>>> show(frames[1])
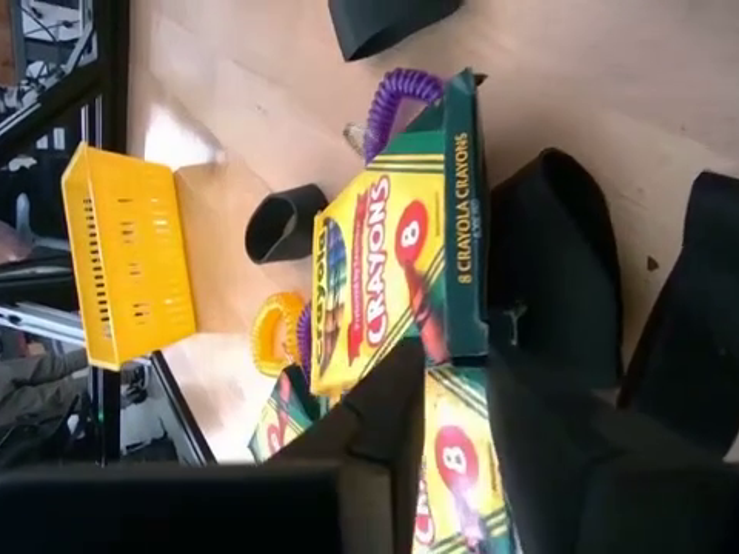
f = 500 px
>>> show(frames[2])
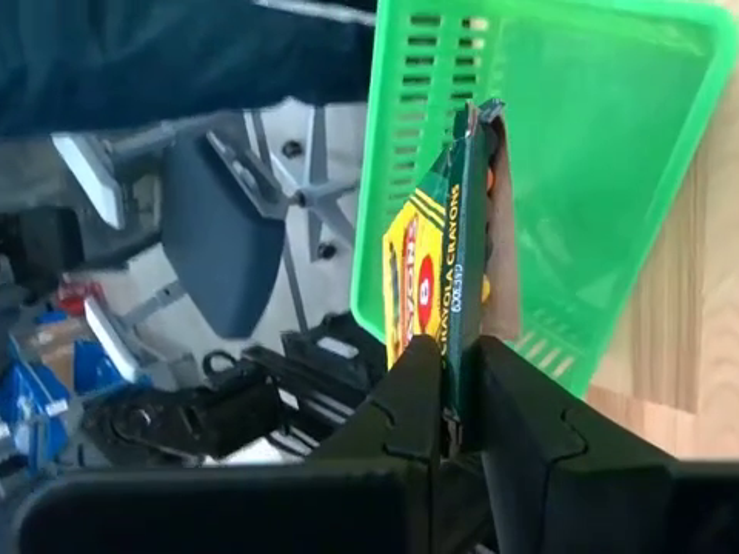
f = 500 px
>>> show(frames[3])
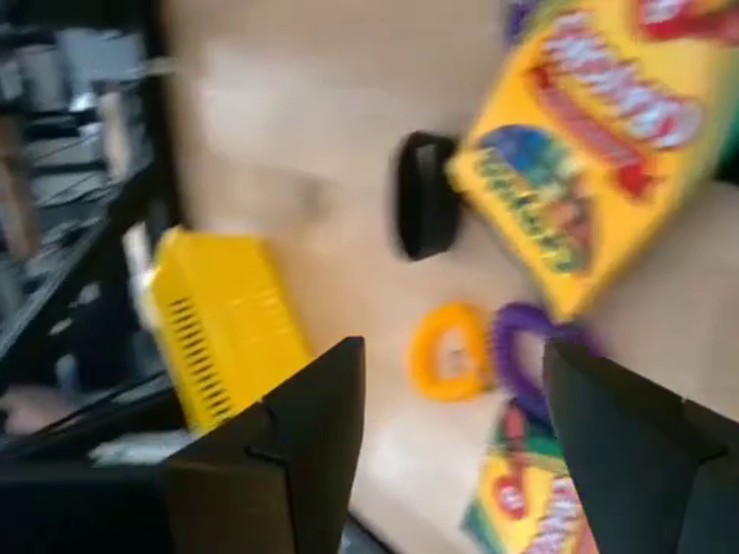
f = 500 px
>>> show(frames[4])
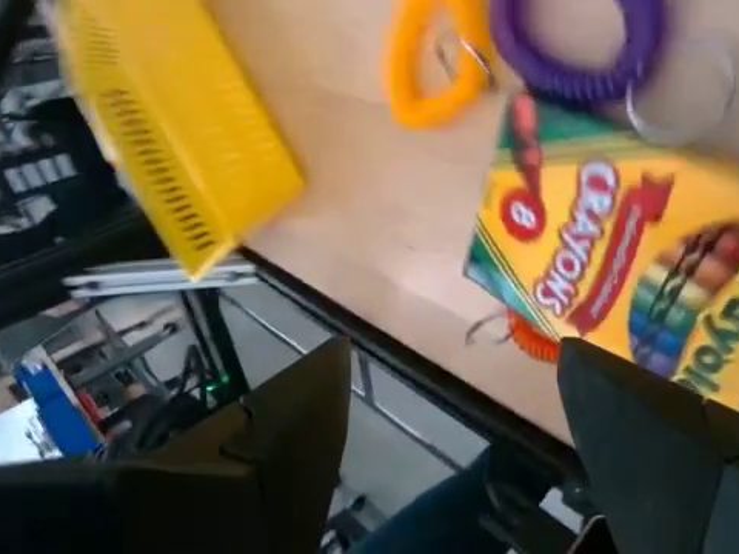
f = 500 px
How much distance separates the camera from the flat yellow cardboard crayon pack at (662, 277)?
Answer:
That's 5.0 in.
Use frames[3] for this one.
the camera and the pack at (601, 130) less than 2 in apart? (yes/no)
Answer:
No.
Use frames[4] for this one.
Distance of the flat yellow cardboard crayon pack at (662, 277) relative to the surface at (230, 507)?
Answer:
Looks like 4.8 in.
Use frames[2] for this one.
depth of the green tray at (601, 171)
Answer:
It's about 8.1 in away.
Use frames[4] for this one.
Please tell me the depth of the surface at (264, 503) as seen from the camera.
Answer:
About 2.4 in from the camera.
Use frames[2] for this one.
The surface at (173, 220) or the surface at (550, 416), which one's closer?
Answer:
The surface at (550, 416) is nearer the lens.
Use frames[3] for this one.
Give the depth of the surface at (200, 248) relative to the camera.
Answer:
It's 12.7 in away.
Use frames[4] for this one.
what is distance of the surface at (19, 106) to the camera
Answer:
59.7 in or so.
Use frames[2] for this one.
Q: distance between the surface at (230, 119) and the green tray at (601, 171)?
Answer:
Close to 44.1 in.
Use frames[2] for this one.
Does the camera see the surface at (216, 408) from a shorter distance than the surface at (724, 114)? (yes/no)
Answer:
No.
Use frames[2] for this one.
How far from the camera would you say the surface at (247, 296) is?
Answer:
It's 49.1 in away.
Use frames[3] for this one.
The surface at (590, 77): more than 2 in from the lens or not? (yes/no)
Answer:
Yes.
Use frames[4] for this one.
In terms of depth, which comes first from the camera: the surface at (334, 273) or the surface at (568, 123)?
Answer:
That's the surface at (568, 123).
